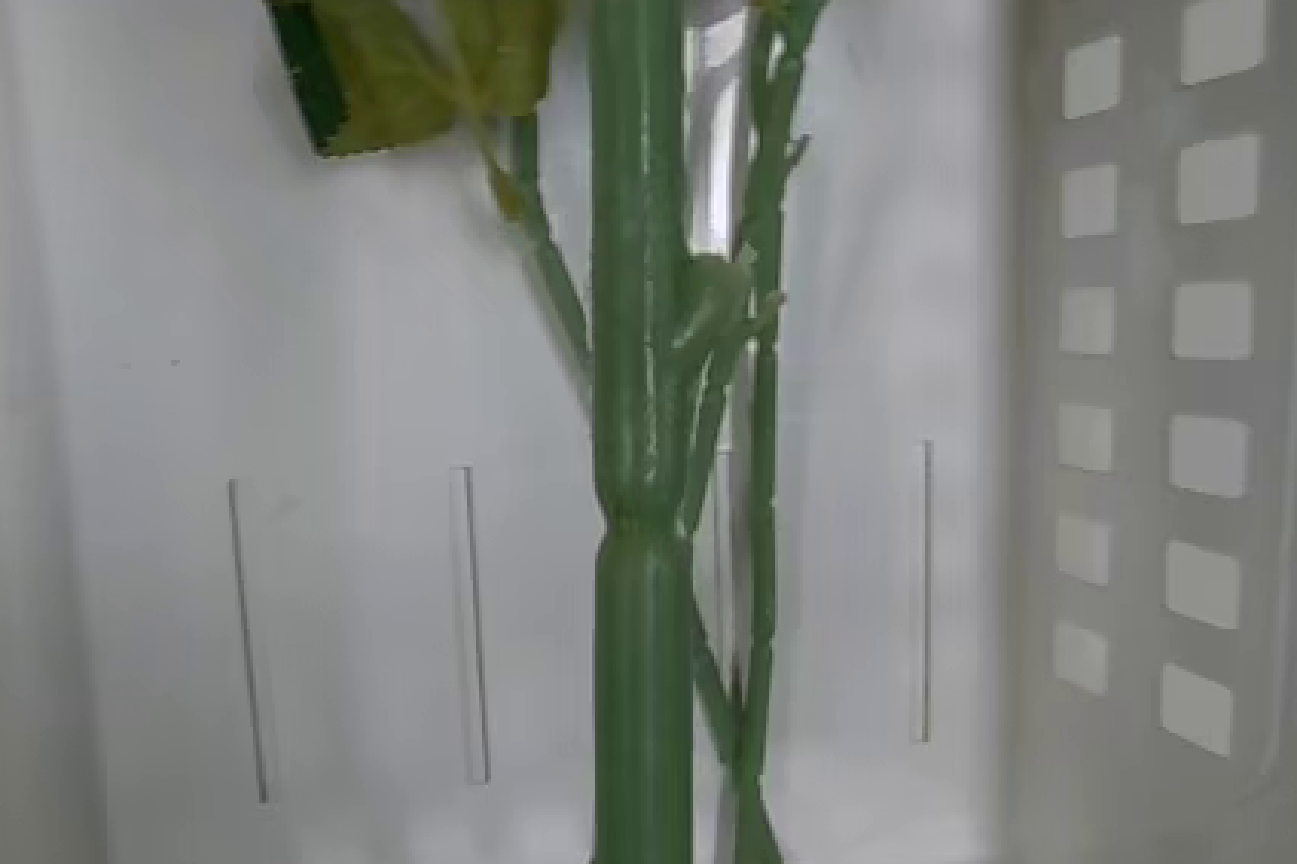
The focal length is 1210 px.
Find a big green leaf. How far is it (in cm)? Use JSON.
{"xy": [352, 65], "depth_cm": 22.6}
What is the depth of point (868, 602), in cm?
28.4
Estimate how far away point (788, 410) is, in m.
0.273
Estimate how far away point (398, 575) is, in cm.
26.7
